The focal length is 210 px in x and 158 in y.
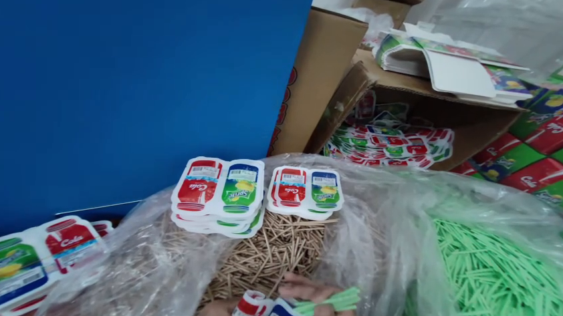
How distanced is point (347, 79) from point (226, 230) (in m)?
0.54

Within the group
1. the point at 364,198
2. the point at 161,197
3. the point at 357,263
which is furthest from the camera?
the point at 364,198

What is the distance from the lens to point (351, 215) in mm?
349

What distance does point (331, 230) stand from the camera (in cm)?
34.5

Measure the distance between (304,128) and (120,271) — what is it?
1.476 ft

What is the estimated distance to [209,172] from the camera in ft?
1.13

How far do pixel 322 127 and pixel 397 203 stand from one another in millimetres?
348

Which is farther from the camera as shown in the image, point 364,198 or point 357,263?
point 364,198

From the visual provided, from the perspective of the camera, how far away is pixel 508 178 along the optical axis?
0.53 m

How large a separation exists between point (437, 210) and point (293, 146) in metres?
0.35

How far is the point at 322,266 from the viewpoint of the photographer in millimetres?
305

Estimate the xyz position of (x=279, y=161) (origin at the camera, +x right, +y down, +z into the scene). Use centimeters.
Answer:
(-0.6, 1.3, 46.8)

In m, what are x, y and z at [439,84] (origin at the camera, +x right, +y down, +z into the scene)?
(0.296, -0.182, 0.416)

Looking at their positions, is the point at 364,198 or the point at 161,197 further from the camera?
the point at 364,198

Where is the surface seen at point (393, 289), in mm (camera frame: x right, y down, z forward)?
(151, 235, 274)

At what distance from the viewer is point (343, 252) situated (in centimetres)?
29.9

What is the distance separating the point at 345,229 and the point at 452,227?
0.25m

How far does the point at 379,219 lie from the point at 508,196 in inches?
10.13

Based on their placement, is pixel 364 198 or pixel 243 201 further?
pixel 364 198

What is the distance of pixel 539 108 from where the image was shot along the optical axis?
20.02 inches

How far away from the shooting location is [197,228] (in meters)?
0.32

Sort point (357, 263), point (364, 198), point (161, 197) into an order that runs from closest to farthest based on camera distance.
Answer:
point (357, 263) < point (161, 197) < point (364, 198)

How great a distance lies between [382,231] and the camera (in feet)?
1.12
